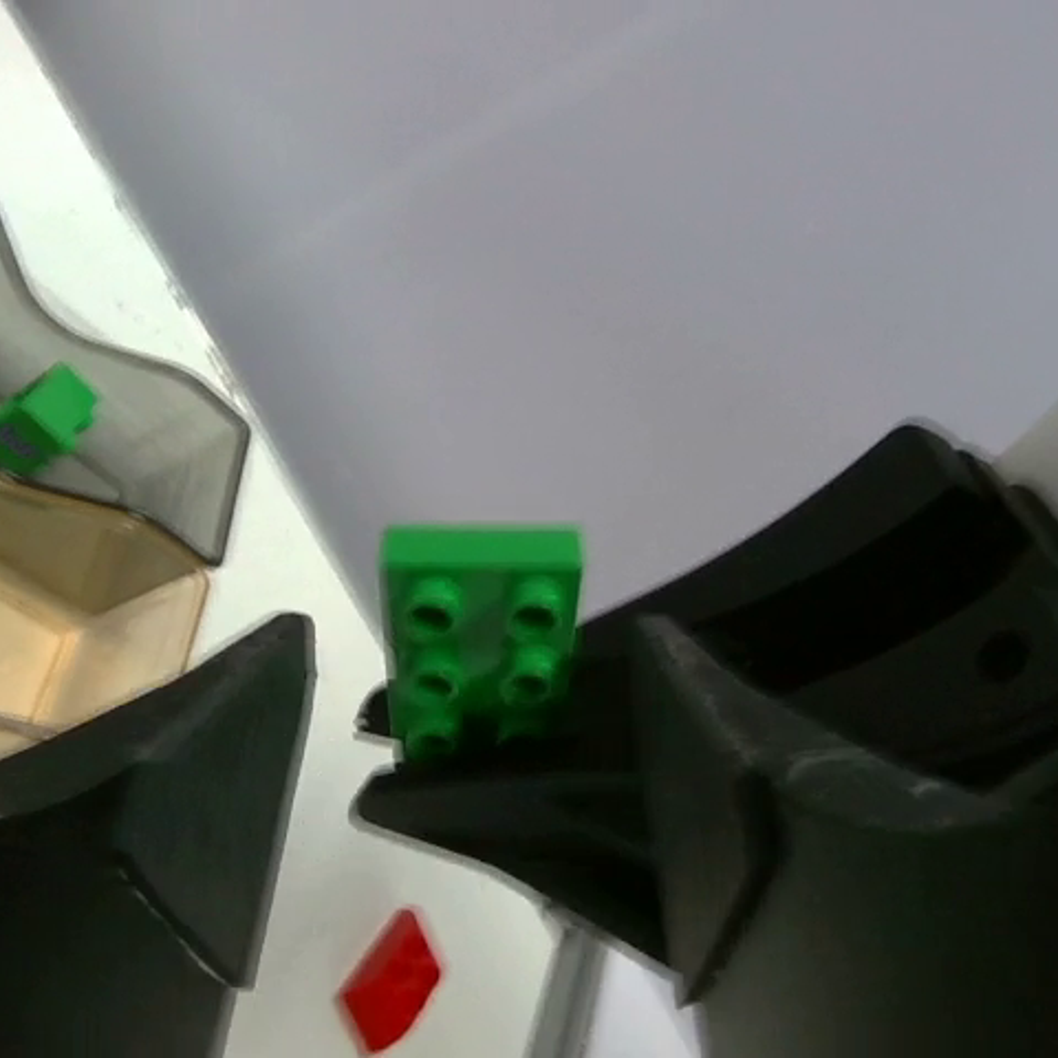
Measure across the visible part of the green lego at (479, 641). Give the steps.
Real size ≈ 2.8 cm
Edges: (389, 641), (574, 641)
Size in pixels = 574 - 389 = 185 px
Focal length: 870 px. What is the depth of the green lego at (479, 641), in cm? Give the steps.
Distance from the camera = focal length * real size / size in pixels = 870 * 2.8 / 185 = 13.2 cm
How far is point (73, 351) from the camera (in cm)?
32.8
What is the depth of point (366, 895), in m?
0.42
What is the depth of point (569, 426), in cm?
47.6
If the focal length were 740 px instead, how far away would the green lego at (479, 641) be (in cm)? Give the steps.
Distance from the camera = focal length * real size / size in pixels = 740 * 2.8 / 185 = 11.2 cm
